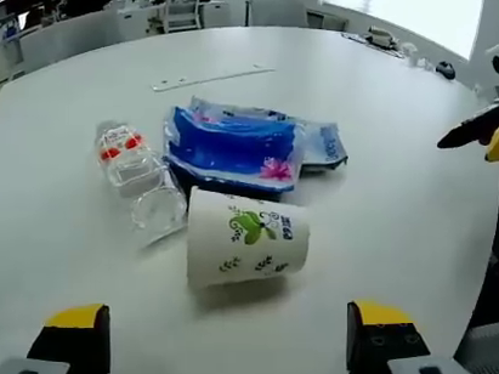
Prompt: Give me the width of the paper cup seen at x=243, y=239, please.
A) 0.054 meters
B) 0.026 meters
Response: A

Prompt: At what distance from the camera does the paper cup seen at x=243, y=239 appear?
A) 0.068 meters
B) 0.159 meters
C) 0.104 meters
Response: B

